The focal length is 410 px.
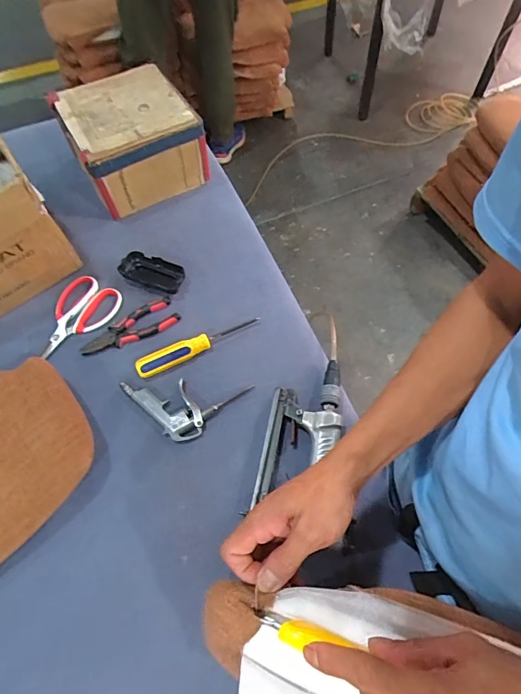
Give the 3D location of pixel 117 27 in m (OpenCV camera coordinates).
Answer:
(-0.505, -1.132, 1.454)

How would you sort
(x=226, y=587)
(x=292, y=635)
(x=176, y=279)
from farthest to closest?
(x=176, y=279) > (x=226, y=587) > (x=292, y=635)

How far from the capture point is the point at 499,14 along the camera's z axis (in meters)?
1.899

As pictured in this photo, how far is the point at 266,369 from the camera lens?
0.626 m

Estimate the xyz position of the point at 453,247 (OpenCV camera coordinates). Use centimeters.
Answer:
(76.4, -39.4, 162.7)

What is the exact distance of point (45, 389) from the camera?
0.544 m

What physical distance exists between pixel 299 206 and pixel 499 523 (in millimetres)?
1674

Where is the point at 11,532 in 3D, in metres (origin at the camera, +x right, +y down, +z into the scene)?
(-0.291, 0.217, 0.481)

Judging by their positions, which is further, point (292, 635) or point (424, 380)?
point (424, 380)

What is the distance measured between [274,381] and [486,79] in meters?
2.057

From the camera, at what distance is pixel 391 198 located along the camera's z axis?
69.67 inches

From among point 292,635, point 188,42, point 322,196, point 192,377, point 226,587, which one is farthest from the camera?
point 322,196

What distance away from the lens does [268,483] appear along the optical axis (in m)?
0.534

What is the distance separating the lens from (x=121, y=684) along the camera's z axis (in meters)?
0.454

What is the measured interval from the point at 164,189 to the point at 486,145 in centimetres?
114.9

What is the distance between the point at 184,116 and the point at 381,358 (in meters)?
1.027

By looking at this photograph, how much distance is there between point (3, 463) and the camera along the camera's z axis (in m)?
0.495

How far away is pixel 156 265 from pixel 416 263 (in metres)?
1.205

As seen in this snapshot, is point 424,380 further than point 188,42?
No

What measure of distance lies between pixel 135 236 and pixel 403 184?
1.449m

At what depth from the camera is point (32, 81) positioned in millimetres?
2219

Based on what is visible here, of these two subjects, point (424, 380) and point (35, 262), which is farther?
point (35, 262)

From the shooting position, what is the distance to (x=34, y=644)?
473 mm
